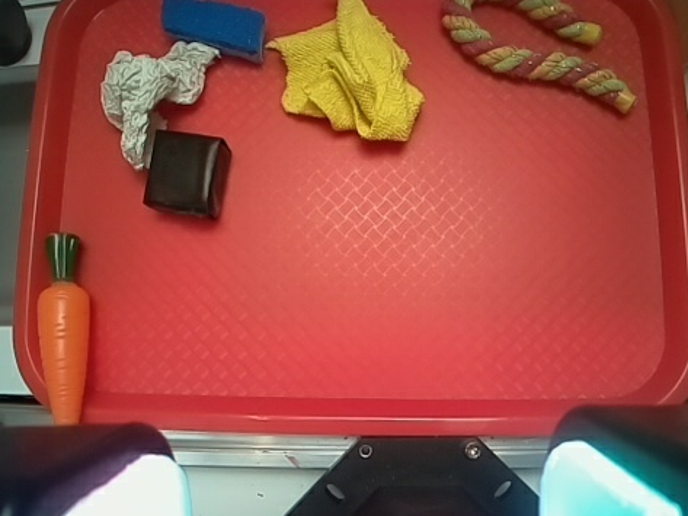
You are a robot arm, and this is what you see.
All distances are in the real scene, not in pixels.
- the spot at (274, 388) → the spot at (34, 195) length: 19.3 cm
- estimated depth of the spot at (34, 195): 29.5 cm
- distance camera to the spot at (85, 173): 30.8 cm
